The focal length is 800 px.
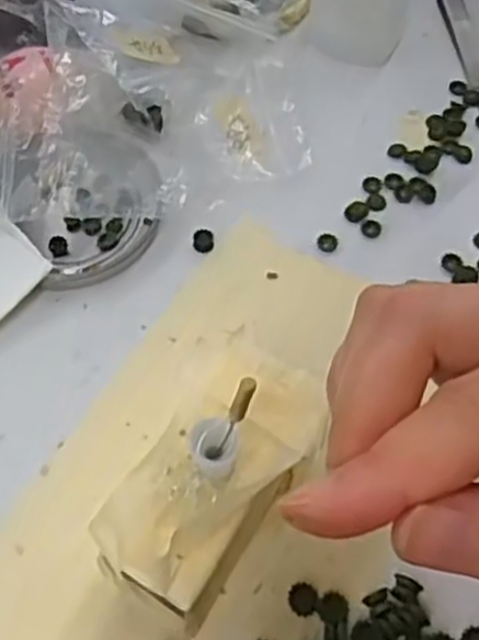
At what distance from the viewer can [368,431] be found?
17.9 cm

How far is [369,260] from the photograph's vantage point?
1.057ft

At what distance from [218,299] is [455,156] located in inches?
4.88

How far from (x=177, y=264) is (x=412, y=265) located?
9.3 cm

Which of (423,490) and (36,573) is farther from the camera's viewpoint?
(36,573)

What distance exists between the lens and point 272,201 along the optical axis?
33.2cm

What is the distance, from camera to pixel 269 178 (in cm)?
33.6

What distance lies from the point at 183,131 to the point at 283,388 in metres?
0.149

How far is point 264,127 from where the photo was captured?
35.1cm

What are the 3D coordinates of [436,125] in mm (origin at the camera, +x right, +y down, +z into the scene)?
(88, -87, 356)

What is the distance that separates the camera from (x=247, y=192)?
1.098 feet

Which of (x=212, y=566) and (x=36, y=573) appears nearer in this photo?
(x=212, y=566)

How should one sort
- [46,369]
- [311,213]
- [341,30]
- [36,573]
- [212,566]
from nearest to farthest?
[212,566]
[36,573]
[46,369]
[311,213]
[341,30]

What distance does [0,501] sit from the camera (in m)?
0.274

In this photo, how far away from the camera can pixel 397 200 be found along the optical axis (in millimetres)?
337

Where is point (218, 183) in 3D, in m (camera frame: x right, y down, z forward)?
(-0.009, -0.058, 0.336)

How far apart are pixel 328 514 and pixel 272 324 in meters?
0.147

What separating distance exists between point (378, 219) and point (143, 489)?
0.154 metres

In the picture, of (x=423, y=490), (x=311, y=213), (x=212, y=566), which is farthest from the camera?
(x=311, y=213)

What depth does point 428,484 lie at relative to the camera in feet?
0.541

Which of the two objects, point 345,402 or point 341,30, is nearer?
point 345,402

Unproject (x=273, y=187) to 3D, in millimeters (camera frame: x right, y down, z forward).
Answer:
(14, -56, 335)

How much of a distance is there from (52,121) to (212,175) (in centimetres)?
7.1
